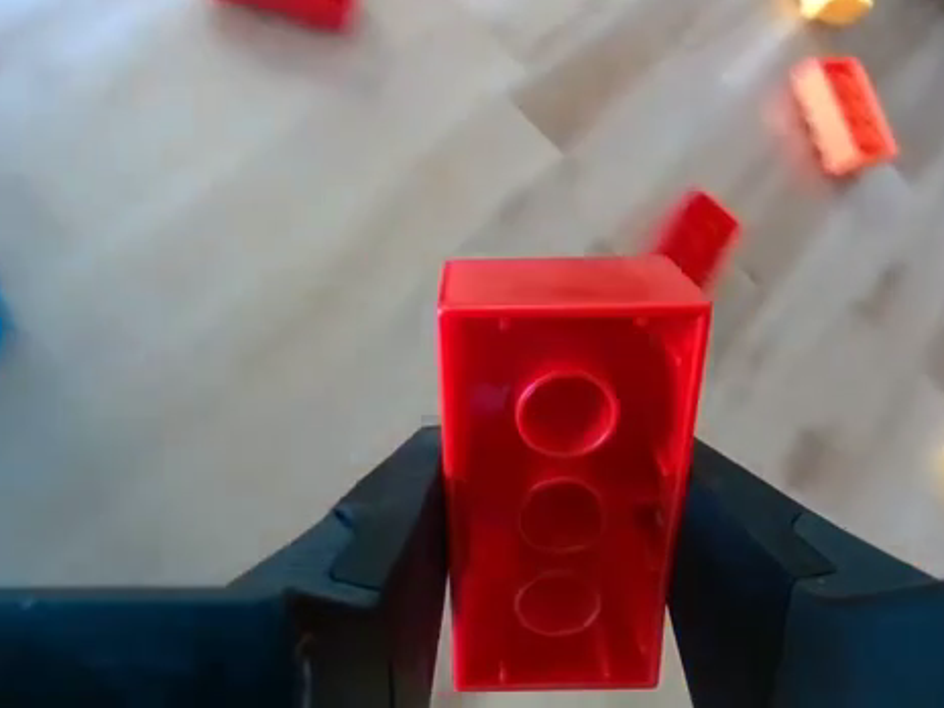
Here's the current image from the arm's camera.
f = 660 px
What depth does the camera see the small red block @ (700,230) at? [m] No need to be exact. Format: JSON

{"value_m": 0.32}

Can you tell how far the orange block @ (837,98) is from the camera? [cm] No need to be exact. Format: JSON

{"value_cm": 38}

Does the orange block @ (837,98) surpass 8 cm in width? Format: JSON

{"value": false}

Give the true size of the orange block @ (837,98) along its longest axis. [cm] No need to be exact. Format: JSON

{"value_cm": 7}

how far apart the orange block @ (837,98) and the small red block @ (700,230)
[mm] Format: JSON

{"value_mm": 142}

